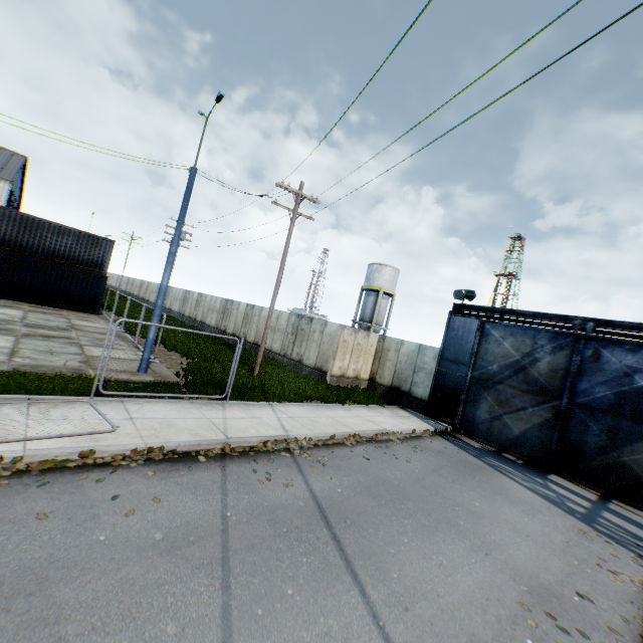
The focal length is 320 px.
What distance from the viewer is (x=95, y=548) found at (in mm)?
4094

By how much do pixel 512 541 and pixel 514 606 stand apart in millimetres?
2214

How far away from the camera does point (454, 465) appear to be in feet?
35.1

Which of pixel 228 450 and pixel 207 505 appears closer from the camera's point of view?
pixel 207 505

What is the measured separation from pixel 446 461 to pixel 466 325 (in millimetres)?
7582

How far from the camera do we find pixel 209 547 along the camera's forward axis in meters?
4.57

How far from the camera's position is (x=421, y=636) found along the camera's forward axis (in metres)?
3.98

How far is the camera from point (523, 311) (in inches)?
579

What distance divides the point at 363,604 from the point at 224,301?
27299 mm

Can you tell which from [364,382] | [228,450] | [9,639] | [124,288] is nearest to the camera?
[9,639]

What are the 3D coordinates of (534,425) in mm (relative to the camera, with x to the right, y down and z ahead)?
(8866, 4318, 13352)

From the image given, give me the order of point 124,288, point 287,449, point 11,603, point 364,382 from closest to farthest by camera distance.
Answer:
1. point 11,603
2. point 287,449
3. point 364,382
4. point 124,288

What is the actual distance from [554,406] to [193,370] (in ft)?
49.4

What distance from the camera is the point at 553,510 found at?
894cm

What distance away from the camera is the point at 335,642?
3633 mm

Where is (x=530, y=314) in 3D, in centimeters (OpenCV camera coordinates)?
(944, -29, 1448)

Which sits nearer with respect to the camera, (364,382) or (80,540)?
(80,540)

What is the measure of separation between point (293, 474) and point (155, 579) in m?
3.74

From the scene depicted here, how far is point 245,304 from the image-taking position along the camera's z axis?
26.3m

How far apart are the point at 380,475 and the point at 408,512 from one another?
1577mm

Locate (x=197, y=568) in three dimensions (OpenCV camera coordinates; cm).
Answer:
(-161, 320, 417)

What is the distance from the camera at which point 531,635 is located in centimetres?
442

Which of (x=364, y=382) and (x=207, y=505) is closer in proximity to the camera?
(x=207, y=505)
